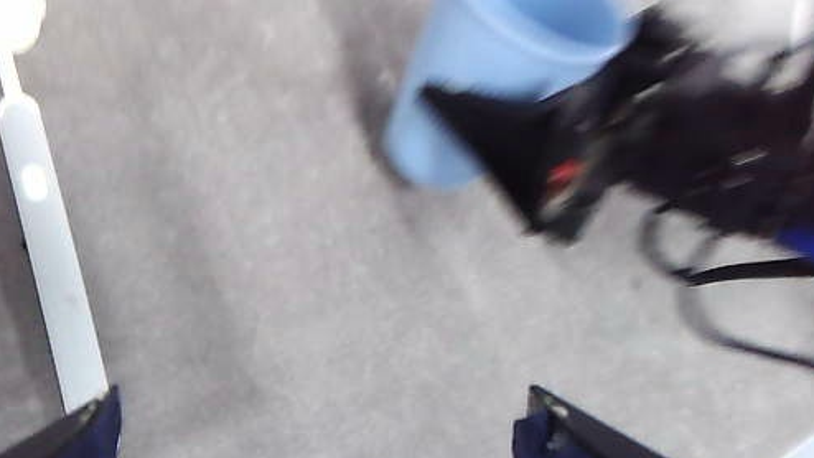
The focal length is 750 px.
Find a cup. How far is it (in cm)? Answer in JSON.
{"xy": [508, 30], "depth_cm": 31.4}
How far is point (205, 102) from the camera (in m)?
0.404
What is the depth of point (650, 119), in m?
0.318
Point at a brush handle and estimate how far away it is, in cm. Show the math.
Position in the image: (45, 231)
Endpoints: (29, 255), (73, 245)
Span in pixels = sqrt((73 - 29)**2 + (255 - 245)**2) = 45 px
Physical span ~ 1.8 cm
Distance = focal length * physical span / span in pixels = 750 * 1.8 / 45 = 30.0 cm
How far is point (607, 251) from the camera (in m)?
0.467
